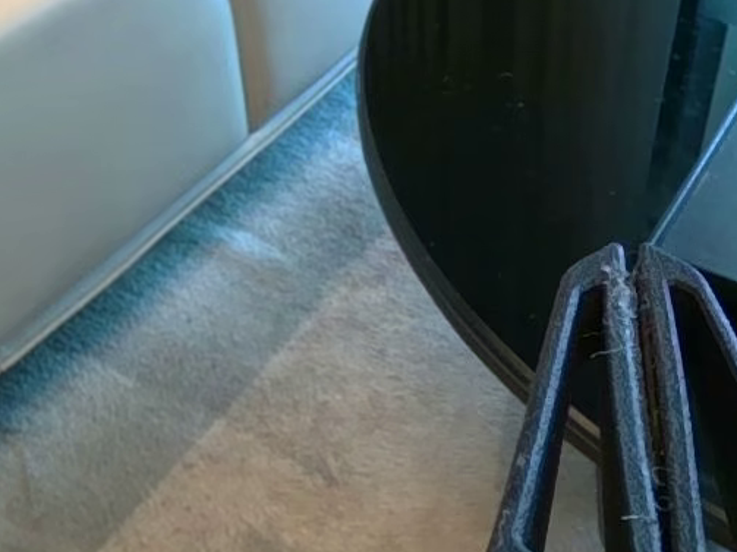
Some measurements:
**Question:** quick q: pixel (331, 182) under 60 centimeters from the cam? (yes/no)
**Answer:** no

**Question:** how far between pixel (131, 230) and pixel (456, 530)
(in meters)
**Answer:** 0.440 meters

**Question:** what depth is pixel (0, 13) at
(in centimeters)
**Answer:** 79.8 centimeters

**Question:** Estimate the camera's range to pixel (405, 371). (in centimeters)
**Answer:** 105.9 centimeters

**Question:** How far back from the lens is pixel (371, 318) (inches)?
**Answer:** 44.2 inches

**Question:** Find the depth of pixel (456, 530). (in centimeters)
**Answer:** 90.8 centimeters

